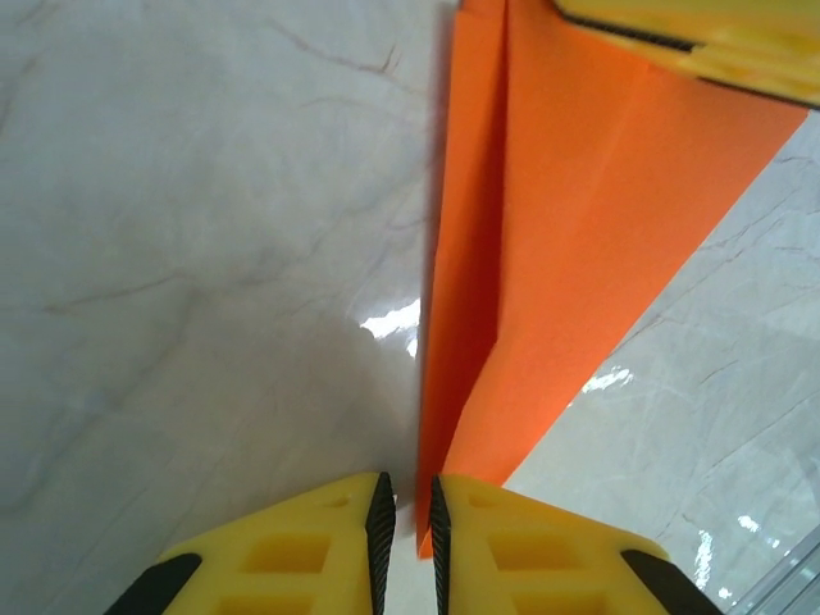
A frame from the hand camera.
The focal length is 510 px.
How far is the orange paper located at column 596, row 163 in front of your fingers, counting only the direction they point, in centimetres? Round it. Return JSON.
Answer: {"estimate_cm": 3}
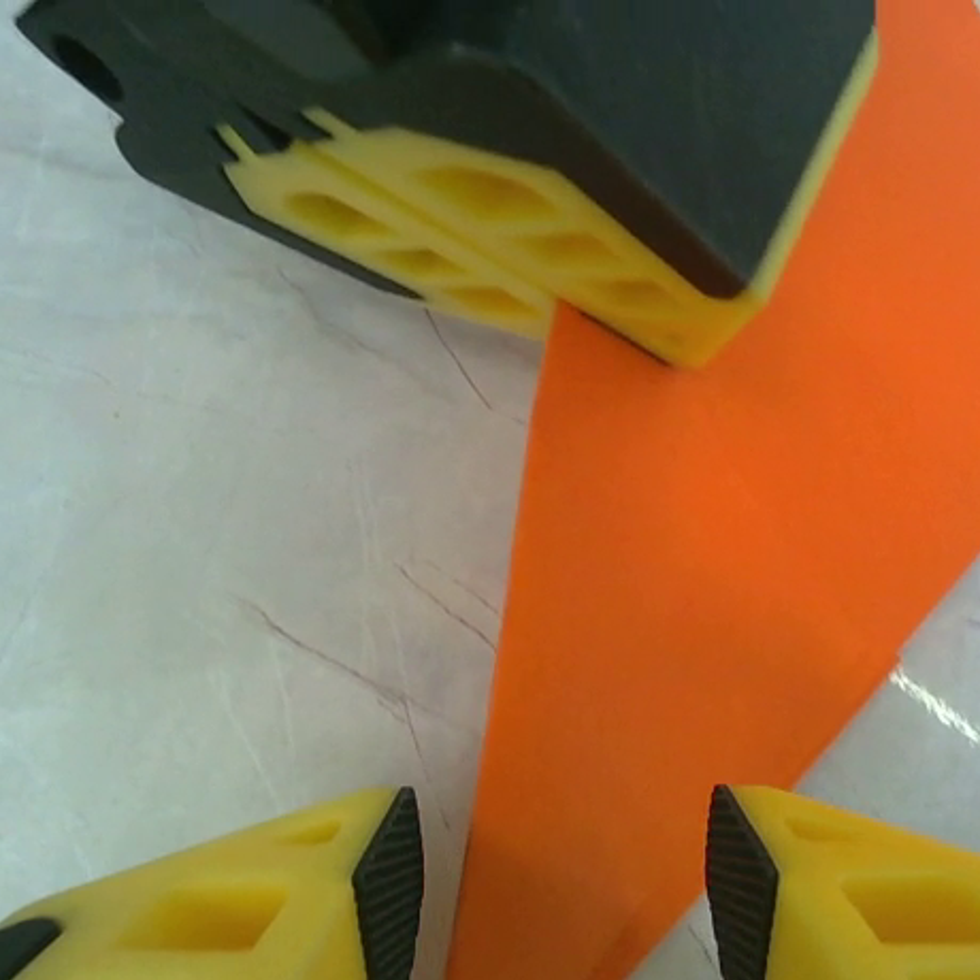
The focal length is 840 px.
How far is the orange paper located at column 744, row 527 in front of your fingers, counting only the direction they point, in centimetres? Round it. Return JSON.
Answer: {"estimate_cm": 5}
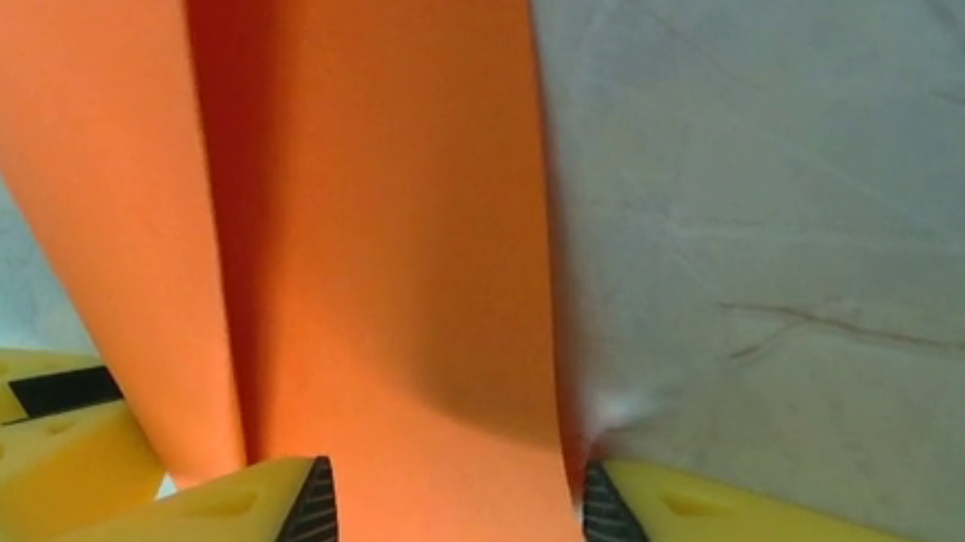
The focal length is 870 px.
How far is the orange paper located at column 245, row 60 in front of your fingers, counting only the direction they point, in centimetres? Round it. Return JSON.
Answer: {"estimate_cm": 2}
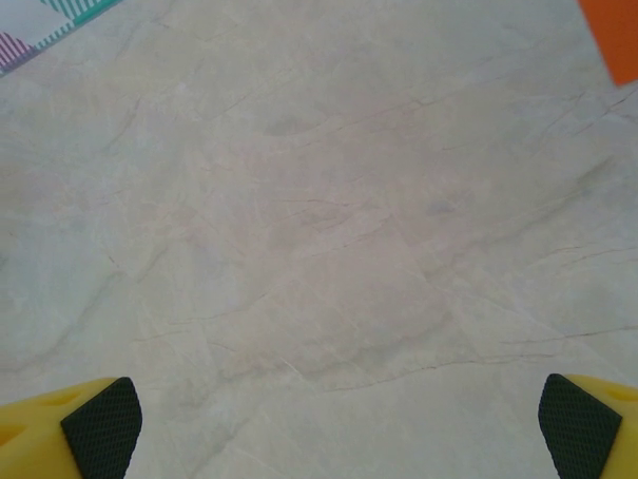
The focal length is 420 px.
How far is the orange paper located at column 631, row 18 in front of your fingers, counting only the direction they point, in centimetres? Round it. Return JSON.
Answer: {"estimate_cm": 14}
